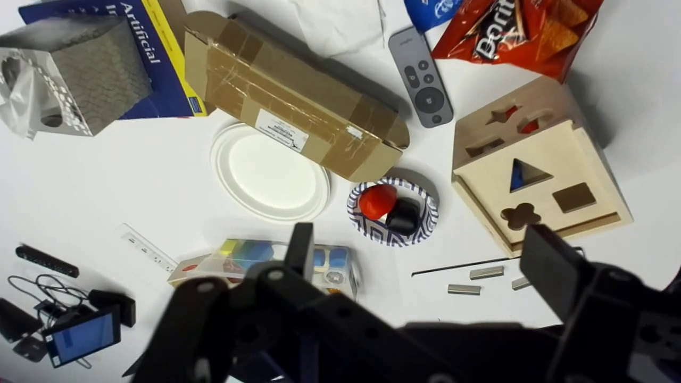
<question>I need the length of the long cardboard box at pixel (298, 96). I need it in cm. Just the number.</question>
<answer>30.3</answer>
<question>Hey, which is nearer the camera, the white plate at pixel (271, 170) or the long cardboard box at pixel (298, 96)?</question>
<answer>long cardboard box</answer>
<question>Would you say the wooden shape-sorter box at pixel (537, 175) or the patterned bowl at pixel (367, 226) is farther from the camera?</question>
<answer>patterned bowl</answer>
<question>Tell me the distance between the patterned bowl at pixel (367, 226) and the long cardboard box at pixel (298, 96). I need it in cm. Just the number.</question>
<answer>28.3</answer>
